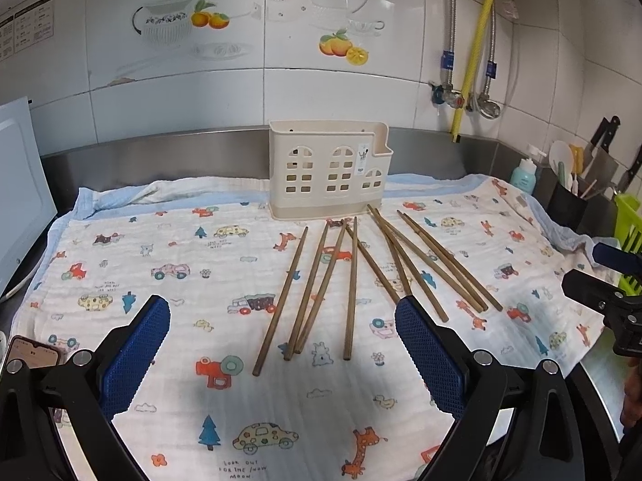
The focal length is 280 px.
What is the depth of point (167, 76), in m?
0.417
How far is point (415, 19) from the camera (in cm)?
41.8
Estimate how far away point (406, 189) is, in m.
0.543
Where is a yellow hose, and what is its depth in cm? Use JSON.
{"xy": [472, 65], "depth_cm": 45.1}
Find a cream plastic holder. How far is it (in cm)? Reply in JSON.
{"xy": [328, 167], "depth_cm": 39.9}
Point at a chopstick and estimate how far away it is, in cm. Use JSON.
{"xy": [295, 260], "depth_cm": 35.6}
